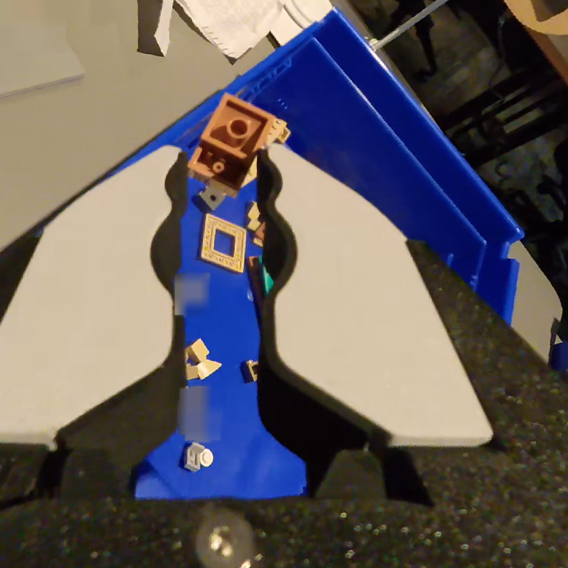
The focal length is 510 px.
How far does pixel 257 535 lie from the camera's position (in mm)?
56

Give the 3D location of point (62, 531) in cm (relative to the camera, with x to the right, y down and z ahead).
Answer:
(-2.2, 2.3, 5.3)

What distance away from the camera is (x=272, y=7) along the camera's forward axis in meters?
0.400

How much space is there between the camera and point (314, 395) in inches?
2.86

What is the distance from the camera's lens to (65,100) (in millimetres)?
284

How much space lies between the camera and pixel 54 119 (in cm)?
27.6

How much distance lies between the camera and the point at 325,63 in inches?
13.72

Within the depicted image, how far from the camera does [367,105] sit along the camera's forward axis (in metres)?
0.359

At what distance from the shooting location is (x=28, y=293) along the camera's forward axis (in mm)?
79

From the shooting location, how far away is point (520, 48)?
1.495 meters
